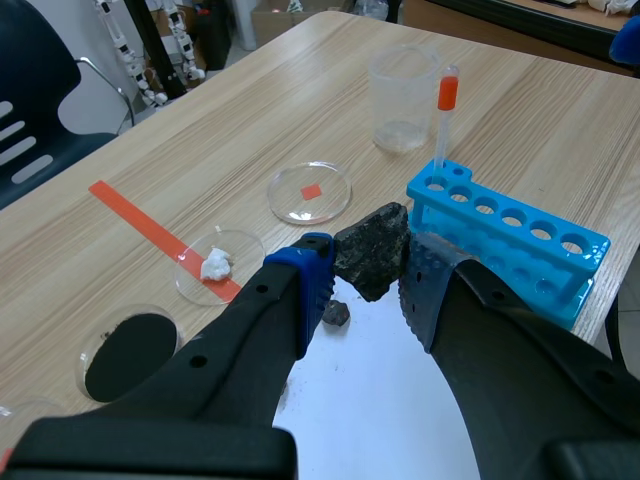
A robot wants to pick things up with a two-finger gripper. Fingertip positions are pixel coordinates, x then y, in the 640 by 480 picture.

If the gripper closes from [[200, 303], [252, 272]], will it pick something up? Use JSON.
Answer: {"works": false, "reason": "misses"}

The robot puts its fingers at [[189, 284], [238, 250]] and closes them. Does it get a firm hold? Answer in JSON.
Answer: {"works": true}

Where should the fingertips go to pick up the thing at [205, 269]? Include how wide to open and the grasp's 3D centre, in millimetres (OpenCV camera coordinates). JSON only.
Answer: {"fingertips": [[191, 284], [242, 257]], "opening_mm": 55, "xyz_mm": [-103, 22, 380]}

